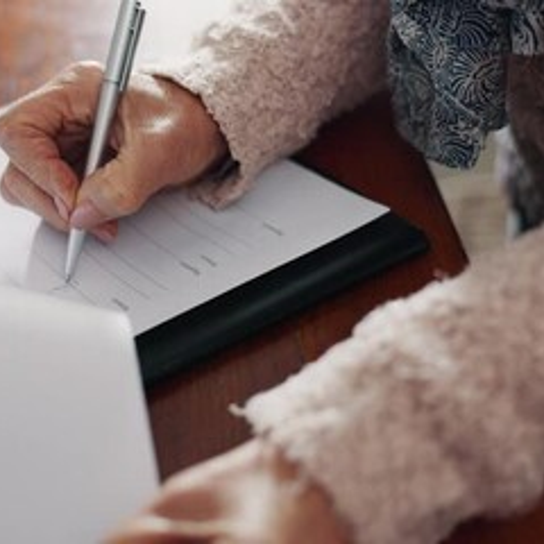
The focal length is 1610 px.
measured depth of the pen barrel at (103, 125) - 70.3 centimeters
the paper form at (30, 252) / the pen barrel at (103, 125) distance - 6.4 centimeters
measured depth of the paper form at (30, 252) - 69.9 centimeters
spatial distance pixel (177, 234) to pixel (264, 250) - 4.2 centimeters
